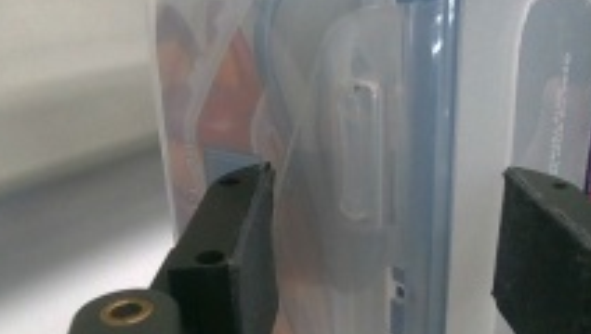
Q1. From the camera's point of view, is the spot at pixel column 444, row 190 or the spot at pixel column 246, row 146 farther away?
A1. spot at pixel column 246, row 146

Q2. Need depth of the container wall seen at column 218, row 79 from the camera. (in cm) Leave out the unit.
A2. 14.3

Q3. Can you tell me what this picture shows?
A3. A close-up of clear plastic container surfaces with a blue-grey strip, seen between the two dark jaws of a gripper.

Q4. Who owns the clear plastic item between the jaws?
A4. I can't tell who owns it from the photo.

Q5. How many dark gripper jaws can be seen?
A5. Two jaws

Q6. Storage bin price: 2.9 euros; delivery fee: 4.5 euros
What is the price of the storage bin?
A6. The storage bin's price is 2.9 euros.

